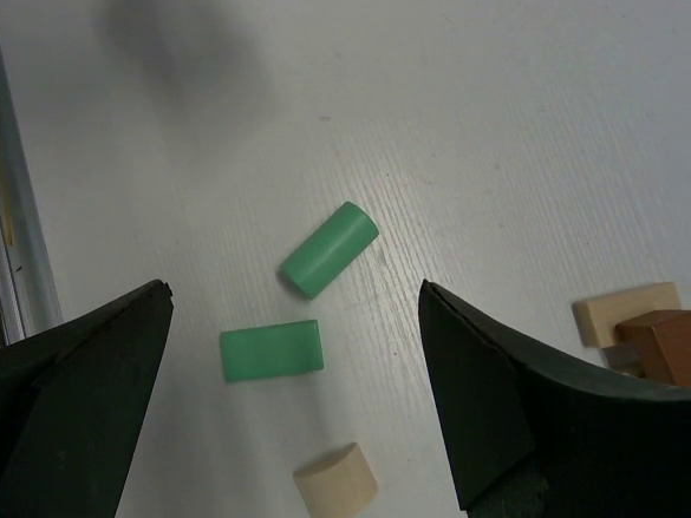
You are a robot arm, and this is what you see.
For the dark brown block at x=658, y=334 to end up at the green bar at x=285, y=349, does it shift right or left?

left

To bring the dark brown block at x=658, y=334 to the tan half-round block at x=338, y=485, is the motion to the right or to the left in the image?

left

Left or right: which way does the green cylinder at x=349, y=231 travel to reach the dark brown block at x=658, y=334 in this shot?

right

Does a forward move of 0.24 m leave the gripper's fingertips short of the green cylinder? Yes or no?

no

